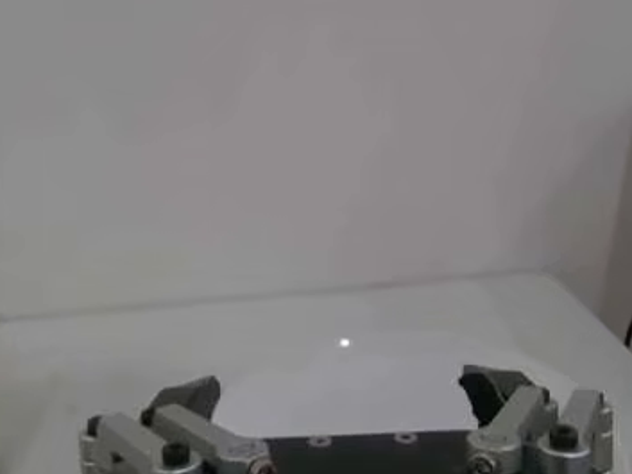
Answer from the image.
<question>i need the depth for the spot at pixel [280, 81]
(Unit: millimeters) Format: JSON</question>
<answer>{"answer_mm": 658}</answer>
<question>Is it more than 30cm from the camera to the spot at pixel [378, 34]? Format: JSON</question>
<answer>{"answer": true}</answer>
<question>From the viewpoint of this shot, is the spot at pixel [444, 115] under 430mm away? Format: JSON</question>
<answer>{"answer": false}</answer>
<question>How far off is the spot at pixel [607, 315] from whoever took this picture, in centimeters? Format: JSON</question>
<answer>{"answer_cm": 78.5}</answer>
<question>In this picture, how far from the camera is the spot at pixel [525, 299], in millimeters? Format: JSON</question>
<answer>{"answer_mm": 685}</answer>
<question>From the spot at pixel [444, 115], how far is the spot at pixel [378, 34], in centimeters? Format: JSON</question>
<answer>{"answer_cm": 11.8}</answer>
